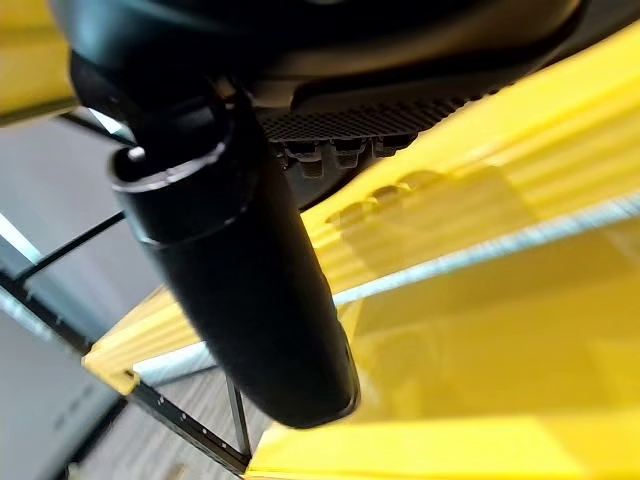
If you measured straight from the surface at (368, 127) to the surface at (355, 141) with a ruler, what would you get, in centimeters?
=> Straight line: 2.8 cm.
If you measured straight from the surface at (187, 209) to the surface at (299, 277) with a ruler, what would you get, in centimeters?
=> Straight line: 2.7 cm.
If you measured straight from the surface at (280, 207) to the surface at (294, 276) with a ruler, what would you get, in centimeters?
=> Straight line: 1.5 cm.
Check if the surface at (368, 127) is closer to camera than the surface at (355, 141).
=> yes
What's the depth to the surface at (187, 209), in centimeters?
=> Estimated at 5.4 cm.
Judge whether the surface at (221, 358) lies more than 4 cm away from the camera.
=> yes
